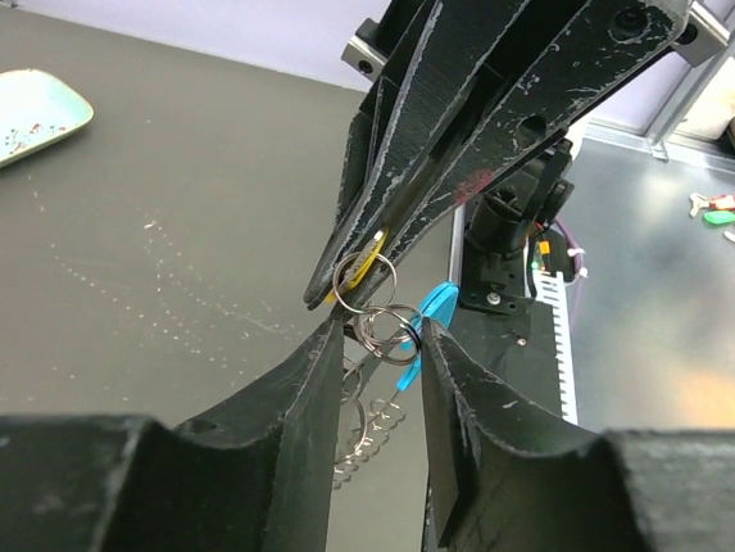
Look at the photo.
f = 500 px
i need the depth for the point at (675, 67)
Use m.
0.671 meters

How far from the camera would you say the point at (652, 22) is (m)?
0.109 meters

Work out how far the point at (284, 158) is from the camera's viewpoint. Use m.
0.602 meters

